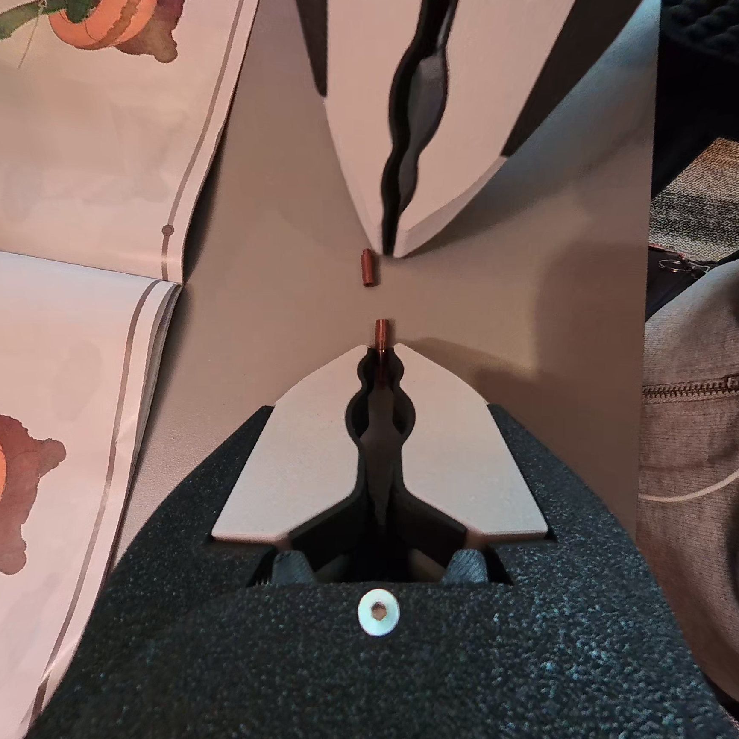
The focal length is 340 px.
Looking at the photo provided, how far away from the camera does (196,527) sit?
66mm

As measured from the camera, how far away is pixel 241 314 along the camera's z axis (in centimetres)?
15.0

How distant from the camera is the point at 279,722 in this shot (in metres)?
0.040

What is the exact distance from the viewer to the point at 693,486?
0.165 metres

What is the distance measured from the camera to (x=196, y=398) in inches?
5.69

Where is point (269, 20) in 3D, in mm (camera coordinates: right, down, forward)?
(-49, -171, 173)

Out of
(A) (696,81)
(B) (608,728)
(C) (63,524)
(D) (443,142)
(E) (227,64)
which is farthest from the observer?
(A) (696,81)

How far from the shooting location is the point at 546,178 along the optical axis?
0.527ft

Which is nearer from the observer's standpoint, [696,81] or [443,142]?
[443,142]

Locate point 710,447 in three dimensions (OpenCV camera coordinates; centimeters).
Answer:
(16.3, 3.8, 15.9)

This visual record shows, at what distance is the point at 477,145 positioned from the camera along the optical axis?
10.6 cm

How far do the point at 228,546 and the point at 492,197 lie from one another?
6.67 inches

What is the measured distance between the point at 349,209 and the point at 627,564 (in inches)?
6.13

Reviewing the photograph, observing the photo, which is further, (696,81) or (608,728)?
(696,81)

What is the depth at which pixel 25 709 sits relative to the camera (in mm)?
125

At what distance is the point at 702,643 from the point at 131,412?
0.310 metres

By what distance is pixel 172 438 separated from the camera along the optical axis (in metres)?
0.142

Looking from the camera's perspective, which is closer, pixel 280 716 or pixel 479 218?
pixel 280 716

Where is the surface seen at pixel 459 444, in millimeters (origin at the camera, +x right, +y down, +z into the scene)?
(22, 18, 82)

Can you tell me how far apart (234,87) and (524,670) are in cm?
22.8

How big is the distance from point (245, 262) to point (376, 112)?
0.080 meters

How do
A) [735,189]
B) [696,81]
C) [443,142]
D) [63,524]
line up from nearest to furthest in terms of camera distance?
[443,142] < [63,524] < [696,81] < [735,189]

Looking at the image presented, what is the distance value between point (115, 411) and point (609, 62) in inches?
10.98
